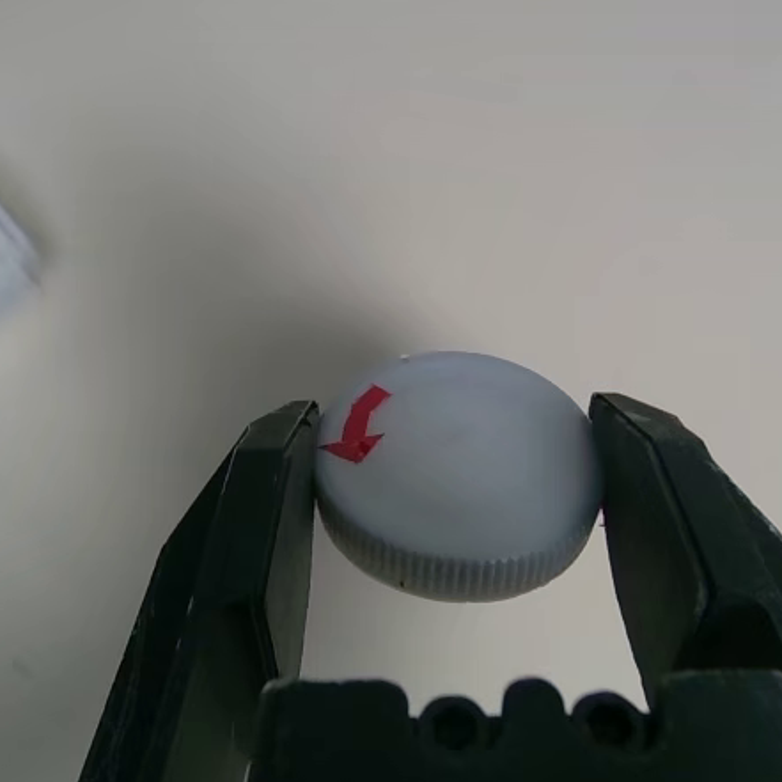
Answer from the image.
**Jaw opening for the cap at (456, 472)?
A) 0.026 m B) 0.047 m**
B

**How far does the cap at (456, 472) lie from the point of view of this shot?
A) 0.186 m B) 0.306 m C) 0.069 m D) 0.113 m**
D

